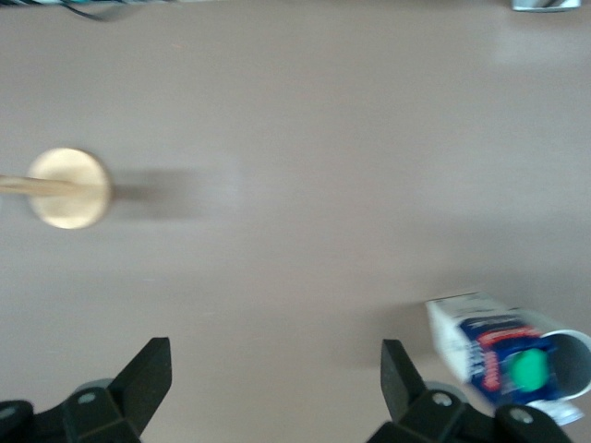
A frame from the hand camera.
Operator: Check whether the distance from the camera to the milk at (503, 355) is below 17 centimetres. Write 1 for yes and 0 for no.
Robot: 0
Operator: Work out how far the spot at (291, 303) is from the milk at (503, 355). Give it in cm. Digits only.
Robot: 28.7
Operator: Quick one: depth of the spot at (39, 75) in cm? Digits only.
Robot: 55.0
Operator: please estimate depth for the spot at (236, 74)
Give it in cm. Digits only.
Robot: 52.2
Operator: Give me the range from the camera to the spot at (350, 280). Give it in cm. Digits only.
Robot: 52.6
